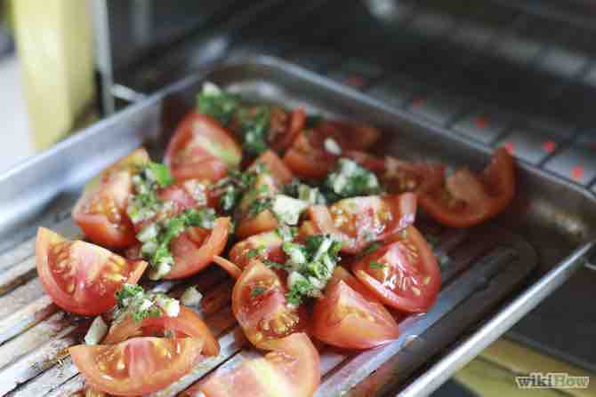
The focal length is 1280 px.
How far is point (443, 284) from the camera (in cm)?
69.0
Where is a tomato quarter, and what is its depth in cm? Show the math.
Position in the image: (82, 273)
Opposite edges: (36, 257), (134, 283)
Apparent size = sqrt((134 - 36)^2 + (283 - 257)^2) = 101 px
Actual size ≈ 5.2 cm
Distance from the camera = focal length * actual size / apparent size = 1280 * 5.2 / 101 = 65.9 cm
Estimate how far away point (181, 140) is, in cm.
76.2
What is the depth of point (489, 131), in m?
0.82
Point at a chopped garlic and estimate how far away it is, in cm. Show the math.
Position in the image: (288, 209)
Opposite edges: (273, 203), (302, 212)
Apparent size = sqrt((302 - 273)^2 + (212 - 203)^2) = 30 px
Actual size ≈ 1.6 cm
Distance from the camera = focal length * actual size / apparent size = 1280 * 1.6 / 30 = 68.3 cm
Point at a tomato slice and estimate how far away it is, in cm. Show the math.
Position in the image: (164, 328)
Opposite edges: (110, 327), (213, 334)
Apparent size = sqrt((213 - 110)^2 + (334 - 327)^2) = 103 px
Actual size ≈ 5.1 cm
Distance from the camera = focal length * actual size / apparent size = 1280 * 5.1 / 103 = 63.4 cm
